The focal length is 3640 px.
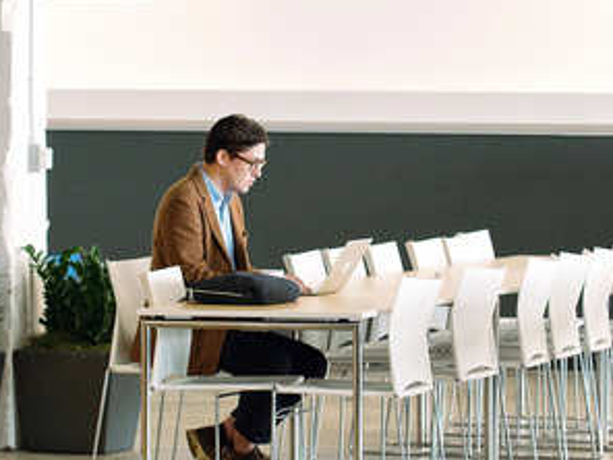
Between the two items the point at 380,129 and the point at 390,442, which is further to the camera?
the point at 380,129

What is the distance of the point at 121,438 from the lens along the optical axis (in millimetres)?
16578

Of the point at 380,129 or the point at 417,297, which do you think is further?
the point at 380,129

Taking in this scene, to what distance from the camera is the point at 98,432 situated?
1546cm

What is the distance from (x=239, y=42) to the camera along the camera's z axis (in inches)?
993

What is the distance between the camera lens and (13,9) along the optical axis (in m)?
16.5

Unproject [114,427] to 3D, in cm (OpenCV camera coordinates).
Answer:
(-87, 89, 1646)

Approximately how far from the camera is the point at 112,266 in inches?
579

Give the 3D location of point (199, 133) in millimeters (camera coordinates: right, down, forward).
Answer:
(-711, -642, 24266)

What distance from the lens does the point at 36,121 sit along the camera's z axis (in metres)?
16.9

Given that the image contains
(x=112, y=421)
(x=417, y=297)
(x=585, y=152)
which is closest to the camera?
(x=417, y=297)

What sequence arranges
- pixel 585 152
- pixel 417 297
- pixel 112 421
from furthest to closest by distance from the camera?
pixel 585 152 > pixel 112 421 > pixel 417 297

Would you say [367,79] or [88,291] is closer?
[88,291]

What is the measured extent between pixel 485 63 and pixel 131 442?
27.7ft

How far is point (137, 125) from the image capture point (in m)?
24.3

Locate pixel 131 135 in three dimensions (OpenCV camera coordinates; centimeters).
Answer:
(-117, -63, 2435)

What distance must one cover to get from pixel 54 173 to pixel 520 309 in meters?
9.37

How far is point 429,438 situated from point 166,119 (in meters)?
8.51

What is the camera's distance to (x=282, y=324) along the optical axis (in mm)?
13423

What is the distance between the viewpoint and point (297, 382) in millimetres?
13947

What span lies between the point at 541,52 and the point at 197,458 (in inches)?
399

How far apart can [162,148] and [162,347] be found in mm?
10297

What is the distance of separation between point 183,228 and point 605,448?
329 cm
